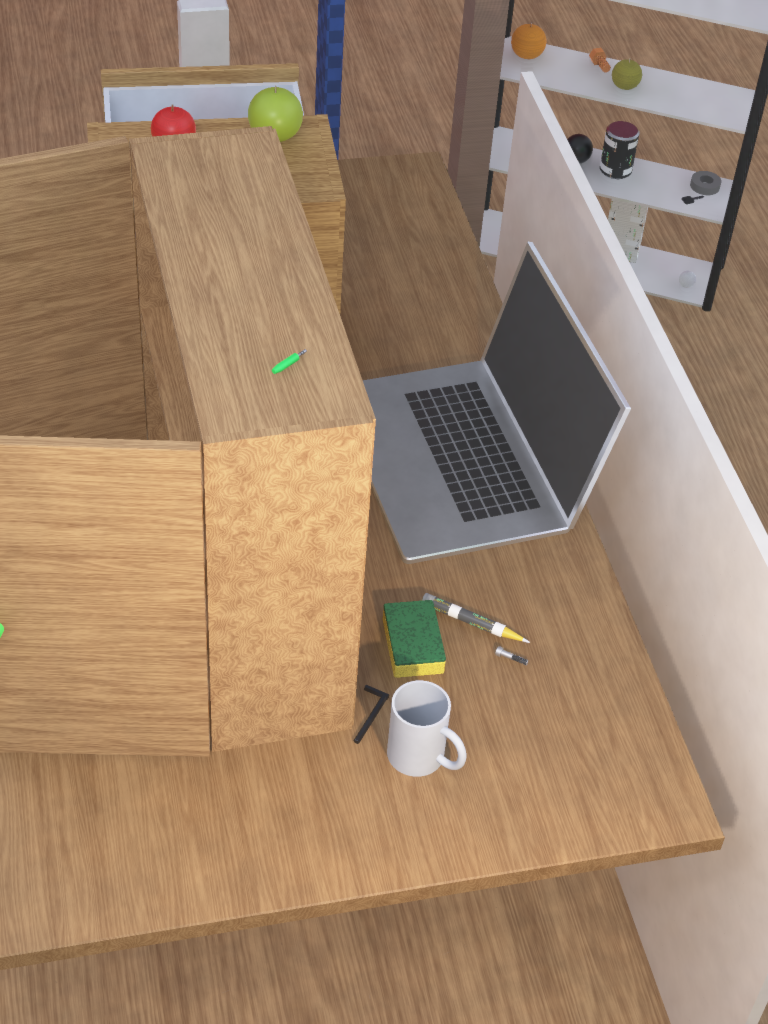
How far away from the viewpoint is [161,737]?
1.994m

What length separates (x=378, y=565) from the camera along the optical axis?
2.253 m

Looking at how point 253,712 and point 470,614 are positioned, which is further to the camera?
point 470,614

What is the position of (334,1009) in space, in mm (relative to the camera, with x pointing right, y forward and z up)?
(-78, 2666, -779)

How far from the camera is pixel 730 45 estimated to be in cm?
473.1

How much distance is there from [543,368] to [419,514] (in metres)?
0.271

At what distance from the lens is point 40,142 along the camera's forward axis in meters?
4.227

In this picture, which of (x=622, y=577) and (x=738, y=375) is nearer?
(x=622, y=577)

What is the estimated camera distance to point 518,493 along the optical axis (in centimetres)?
234.2

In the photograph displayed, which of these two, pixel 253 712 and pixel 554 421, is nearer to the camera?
pixel 253 712

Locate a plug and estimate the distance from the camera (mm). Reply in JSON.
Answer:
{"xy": [287, 362], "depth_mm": 1741}

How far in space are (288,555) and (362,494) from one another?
0.110 meters

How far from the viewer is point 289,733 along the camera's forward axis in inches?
80.39

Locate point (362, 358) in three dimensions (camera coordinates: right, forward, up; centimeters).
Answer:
(-3.2, 253.7, 22.9)

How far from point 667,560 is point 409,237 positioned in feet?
2.292

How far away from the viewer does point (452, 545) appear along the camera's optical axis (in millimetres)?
2269

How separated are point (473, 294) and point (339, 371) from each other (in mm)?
948

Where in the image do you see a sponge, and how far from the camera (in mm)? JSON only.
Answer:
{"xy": [413, 638], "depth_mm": 2131}

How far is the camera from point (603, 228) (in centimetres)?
256.5
